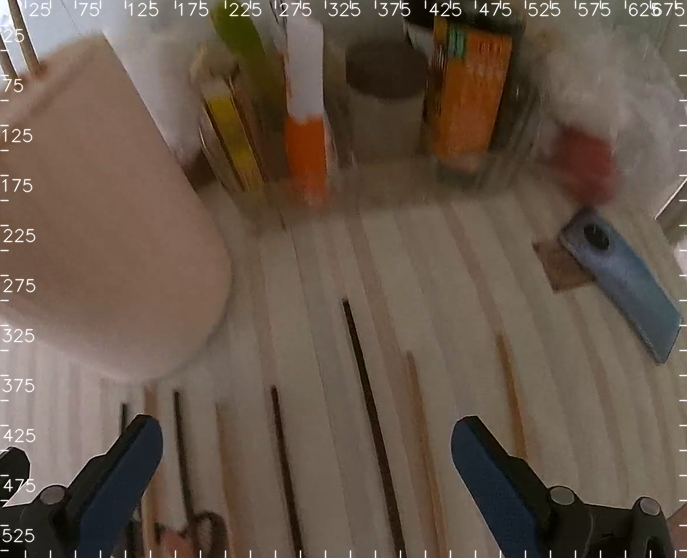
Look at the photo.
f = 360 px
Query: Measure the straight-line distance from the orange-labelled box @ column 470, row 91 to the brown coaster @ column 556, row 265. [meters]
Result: 0.146 metres
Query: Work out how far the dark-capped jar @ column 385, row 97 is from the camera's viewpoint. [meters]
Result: 0.198 metres
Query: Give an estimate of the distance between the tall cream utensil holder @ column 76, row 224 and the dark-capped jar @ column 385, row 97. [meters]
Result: 0.179 metres
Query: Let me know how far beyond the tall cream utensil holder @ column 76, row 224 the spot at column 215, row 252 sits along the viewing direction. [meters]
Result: 0.116 metres
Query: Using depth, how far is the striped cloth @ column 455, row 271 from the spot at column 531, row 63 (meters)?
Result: 0.174 metres
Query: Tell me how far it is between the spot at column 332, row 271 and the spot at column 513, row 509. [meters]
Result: 0.200 metres
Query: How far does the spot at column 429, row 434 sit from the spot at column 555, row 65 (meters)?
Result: 0.272 metres
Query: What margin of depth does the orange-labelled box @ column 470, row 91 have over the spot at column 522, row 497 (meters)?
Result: 0.154 metres
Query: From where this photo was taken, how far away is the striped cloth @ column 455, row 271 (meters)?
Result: 0.247 metres
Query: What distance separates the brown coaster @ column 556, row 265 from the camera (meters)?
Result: 0.248 metres
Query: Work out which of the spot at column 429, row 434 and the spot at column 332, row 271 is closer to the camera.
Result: the spot at column 429, row 434
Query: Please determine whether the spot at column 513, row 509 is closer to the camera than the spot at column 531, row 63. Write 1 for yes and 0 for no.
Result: 1
